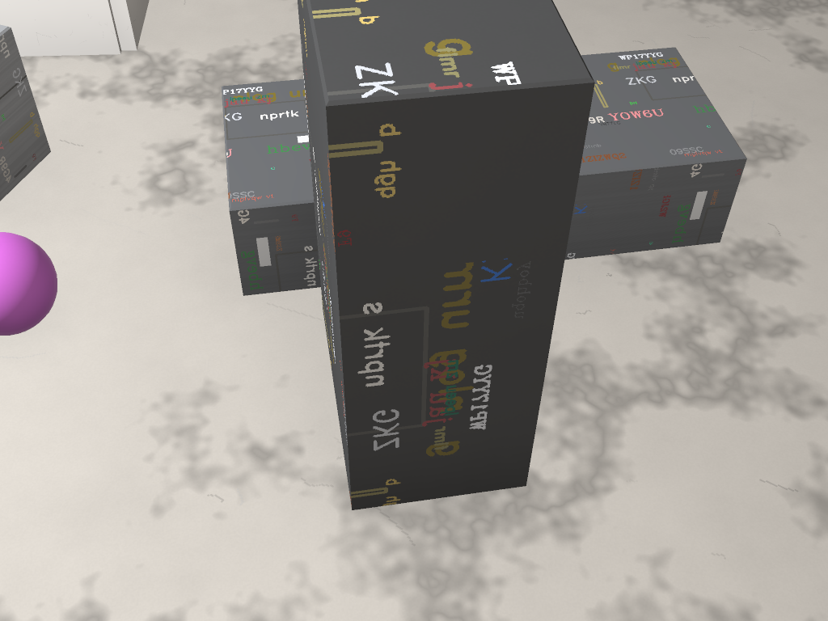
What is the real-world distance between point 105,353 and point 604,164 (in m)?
0.209

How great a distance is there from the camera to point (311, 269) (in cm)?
39.8

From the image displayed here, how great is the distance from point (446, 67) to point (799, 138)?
1.035 feet

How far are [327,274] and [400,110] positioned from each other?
4.08 inches

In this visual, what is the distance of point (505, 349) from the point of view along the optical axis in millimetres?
285

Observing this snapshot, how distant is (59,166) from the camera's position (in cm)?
46.0

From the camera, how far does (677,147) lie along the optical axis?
0.397 metres

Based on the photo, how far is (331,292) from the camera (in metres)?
0.298

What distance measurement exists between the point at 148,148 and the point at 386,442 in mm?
232

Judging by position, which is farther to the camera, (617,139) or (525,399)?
(617,139)

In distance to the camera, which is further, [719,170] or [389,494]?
[719,170]

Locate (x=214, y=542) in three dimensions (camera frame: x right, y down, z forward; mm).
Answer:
(-66, 77, 326)

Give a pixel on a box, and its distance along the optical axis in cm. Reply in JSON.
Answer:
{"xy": [441, 230], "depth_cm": 24.7}

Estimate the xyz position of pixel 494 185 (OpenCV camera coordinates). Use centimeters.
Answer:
(2.0, -3.0, 23.9)

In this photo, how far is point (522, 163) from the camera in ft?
0.772

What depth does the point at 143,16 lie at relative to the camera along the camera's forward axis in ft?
1.794

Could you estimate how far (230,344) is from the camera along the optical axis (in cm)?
38.6
